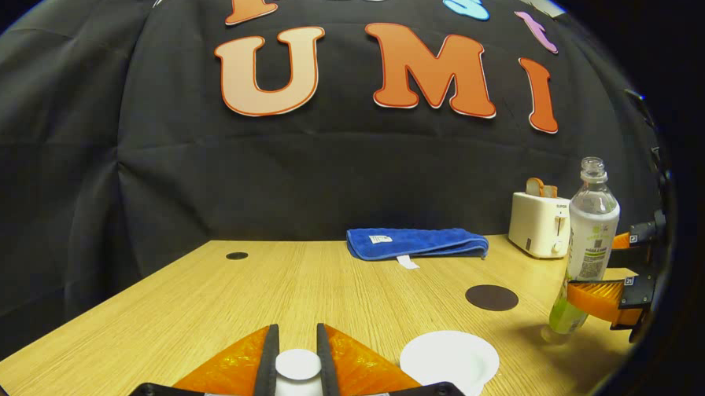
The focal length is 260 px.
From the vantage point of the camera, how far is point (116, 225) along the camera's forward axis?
1.537ft

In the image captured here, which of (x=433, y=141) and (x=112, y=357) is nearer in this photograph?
(x=112, y=357)

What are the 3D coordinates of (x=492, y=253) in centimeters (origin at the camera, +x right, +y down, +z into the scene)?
(37.6, 14.9, 57.7)

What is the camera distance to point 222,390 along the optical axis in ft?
0.193

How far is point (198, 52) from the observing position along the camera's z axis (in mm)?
521

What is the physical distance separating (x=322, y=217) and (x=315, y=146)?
21.5 cm

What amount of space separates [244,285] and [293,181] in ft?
1.112

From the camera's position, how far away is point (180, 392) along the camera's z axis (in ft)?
0.147

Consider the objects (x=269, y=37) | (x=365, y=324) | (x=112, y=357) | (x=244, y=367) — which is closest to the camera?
(x=244, y=367)

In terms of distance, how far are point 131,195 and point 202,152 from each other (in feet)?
0.881

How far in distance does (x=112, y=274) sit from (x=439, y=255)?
88.1 cm

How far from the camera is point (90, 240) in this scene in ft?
1.172

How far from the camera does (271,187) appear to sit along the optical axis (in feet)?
2.088

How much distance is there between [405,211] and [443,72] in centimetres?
46.0

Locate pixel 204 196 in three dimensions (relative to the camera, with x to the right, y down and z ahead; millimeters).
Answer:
(-405, -11, 607)

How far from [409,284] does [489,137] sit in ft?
1.654

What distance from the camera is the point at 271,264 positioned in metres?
0.521

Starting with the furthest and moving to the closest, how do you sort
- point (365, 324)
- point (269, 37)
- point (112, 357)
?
point (269, 37) → point (365, 324) → point (112, 357)

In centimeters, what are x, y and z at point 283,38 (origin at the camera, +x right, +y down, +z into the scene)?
(-15.5, -51.6, 55.3)

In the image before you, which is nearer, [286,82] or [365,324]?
[365,324]

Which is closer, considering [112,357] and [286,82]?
[112,357]

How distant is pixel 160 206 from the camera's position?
56.3cm

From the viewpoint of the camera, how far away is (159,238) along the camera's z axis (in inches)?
22.45
